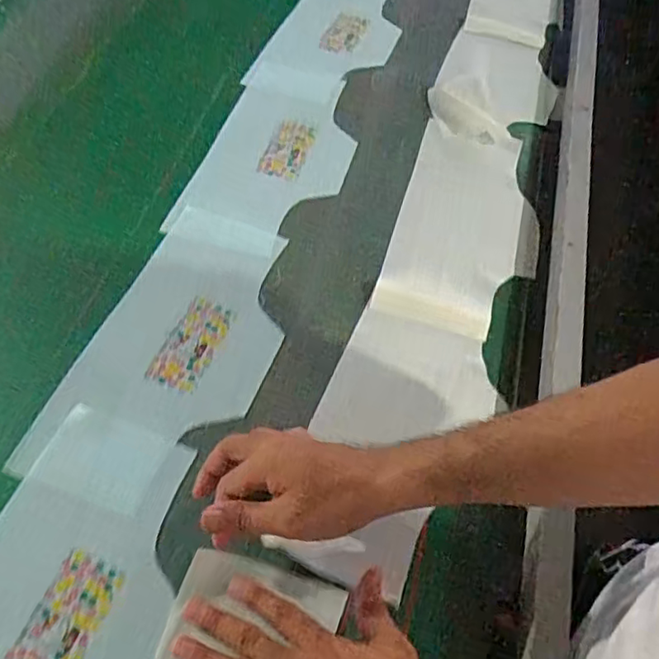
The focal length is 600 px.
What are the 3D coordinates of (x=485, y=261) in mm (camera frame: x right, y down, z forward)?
(172, -75, 659)

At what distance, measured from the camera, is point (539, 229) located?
722 millimetres

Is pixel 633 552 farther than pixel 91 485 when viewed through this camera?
Yes

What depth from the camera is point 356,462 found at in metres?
0.405

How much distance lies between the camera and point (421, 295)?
0.616 meters

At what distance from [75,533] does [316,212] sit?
0.411 m

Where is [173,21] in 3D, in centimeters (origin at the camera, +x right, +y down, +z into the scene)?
(-27.4, -54.3, 105.2)

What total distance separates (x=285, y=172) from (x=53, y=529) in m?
0.463

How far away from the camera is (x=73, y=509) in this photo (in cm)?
48.4

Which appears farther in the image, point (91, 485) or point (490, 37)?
point (490, 37)

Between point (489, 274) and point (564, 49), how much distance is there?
0.494m

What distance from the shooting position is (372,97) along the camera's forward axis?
810 mm

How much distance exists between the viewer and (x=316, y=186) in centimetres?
71.1

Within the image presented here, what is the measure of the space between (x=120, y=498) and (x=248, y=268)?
0.262 metres

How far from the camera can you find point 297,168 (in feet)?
2.374

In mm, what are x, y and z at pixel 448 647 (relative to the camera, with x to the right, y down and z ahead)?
(87, 233, 437)

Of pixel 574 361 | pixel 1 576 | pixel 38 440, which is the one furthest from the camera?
pixel 574 361

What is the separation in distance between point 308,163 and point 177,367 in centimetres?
31.4

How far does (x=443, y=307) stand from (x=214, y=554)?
0.321 meters

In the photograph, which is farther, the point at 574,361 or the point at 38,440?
the point at 574,361

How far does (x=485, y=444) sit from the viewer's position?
0.388 meters

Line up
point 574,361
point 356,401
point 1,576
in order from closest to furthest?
point 1,576 < point 356,401 < point 574,361

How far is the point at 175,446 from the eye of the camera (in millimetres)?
522
